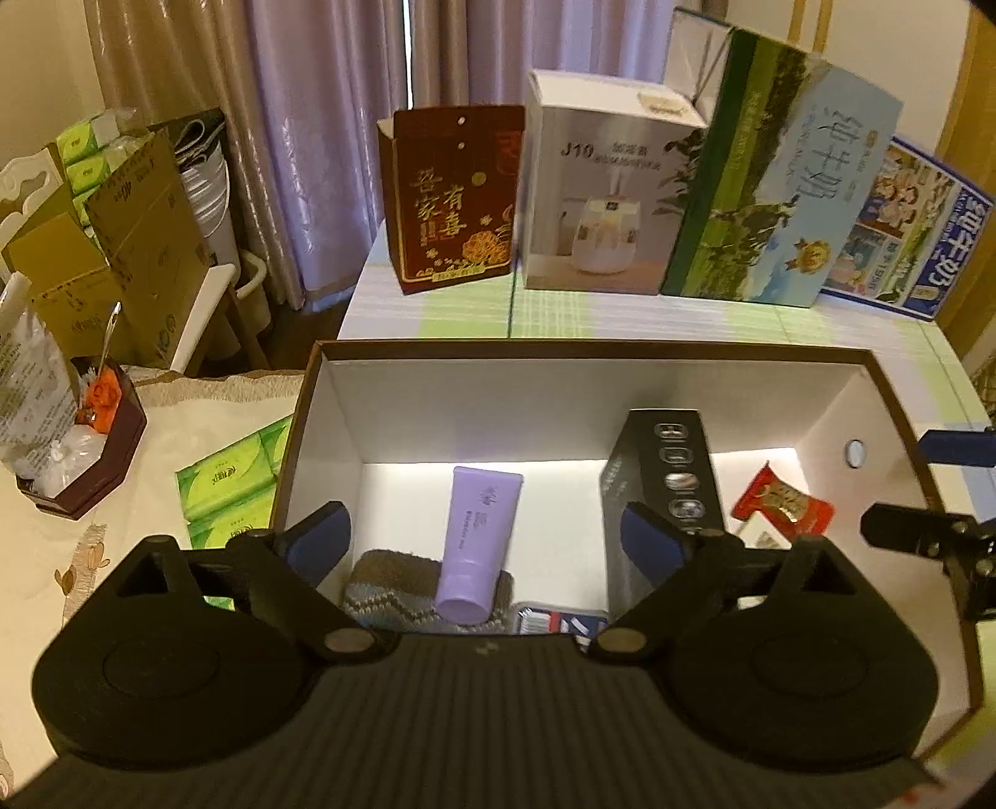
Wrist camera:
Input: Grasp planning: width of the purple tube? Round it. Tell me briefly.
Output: About 0.03 meters, judging by the image.
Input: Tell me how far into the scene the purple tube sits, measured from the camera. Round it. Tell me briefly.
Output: Close to 0.27 meters.
